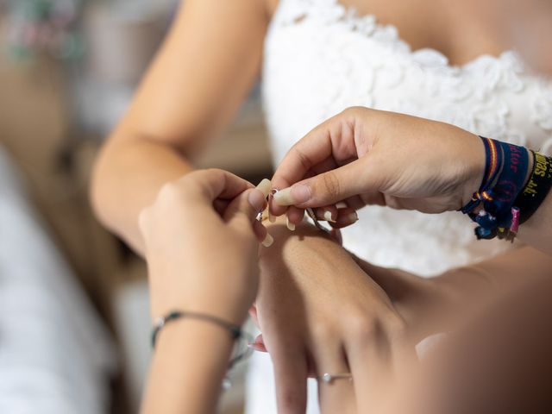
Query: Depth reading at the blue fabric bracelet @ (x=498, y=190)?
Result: 574 mm
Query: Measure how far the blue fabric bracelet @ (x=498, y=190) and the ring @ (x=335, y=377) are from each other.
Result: 151 mm
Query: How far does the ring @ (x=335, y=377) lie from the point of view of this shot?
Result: 542 mm
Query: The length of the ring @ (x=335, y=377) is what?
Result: 20 mm
